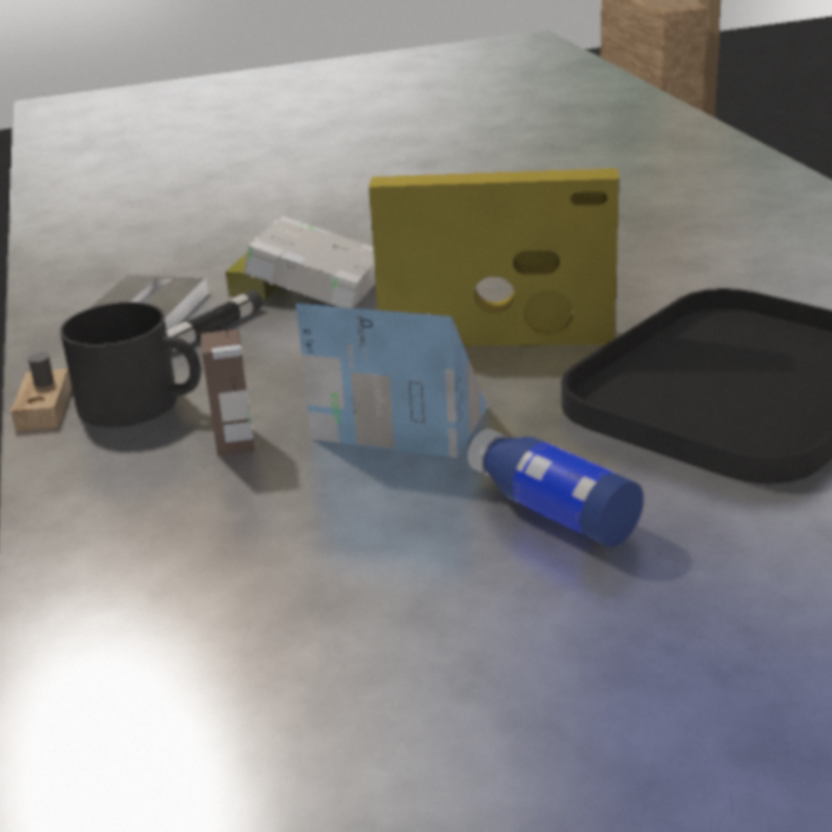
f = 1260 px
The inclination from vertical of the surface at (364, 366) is 0 deg.
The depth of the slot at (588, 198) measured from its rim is 0.018 metres.
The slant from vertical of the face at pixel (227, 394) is 0 deg.
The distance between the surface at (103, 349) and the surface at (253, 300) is 0.228 metres.
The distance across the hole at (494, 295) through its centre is 0.033 metres.
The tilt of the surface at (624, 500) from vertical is 0 deg.
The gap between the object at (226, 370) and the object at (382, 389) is 0.043 metres.
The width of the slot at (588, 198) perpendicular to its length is 0.011 metres.
